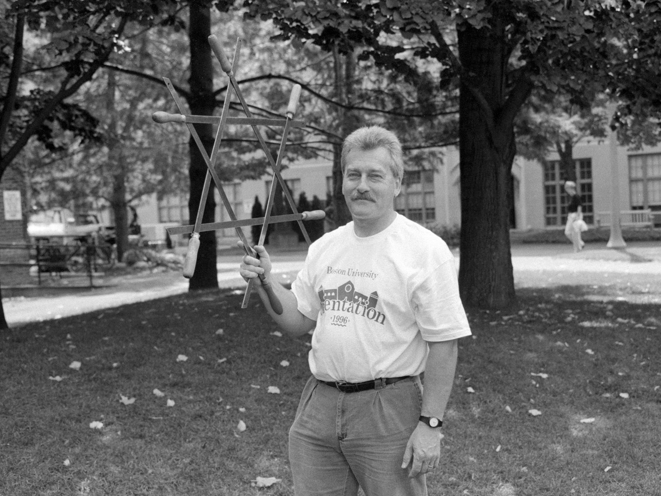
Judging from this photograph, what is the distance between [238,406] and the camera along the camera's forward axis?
5.95 meters

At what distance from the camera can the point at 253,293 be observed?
11168 mm

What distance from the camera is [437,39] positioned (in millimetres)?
8950

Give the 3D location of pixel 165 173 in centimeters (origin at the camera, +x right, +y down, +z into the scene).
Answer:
(-490, -221, 2351)

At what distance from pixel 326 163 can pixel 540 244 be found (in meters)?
15.2

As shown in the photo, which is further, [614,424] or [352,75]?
[352,75]

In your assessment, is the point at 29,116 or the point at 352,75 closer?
the point at 29,116

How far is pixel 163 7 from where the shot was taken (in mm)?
8782

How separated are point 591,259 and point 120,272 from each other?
42.3 ft

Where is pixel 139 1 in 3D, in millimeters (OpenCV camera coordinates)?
(-1824, -2352, 7547)

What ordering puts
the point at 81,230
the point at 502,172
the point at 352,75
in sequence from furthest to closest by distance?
1. the point at 81,230
2. the point at 352,75
3. the point at 502,172

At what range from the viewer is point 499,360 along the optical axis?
7147mm

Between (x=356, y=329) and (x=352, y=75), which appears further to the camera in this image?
(x=352, y=75)

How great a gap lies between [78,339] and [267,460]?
380 cm

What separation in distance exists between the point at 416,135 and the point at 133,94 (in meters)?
10.4

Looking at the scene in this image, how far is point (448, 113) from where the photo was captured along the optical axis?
11956mm

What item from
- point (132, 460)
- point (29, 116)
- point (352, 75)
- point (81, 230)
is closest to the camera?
point (132, 460)

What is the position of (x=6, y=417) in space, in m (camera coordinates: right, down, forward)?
(-2.29, 1.20, 5.60)

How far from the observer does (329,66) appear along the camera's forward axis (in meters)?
17.0

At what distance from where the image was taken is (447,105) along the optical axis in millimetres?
12136

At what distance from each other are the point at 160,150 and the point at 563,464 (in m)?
18.4

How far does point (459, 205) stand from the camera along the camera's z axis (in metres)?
37.3

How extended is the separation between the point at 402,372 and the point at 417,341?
0.13m
